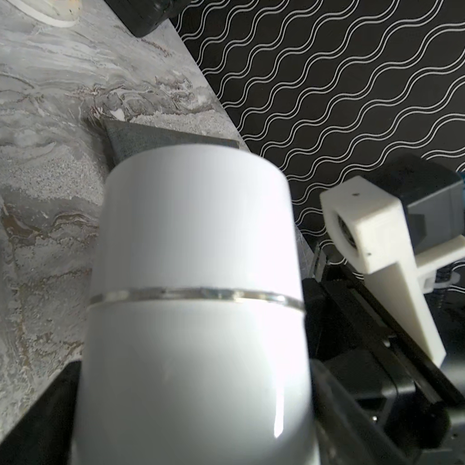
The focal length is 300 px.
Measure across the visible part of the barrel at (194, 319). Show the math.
True size ≈ 5.6 cm
Endpoints: (88, 319), (303, 319)
Size in pixels = 303 - 88 = 215 px
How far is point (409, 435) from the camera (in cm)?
14.5
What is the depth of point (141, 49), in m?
0.487
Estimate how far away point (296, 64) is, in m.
0.583
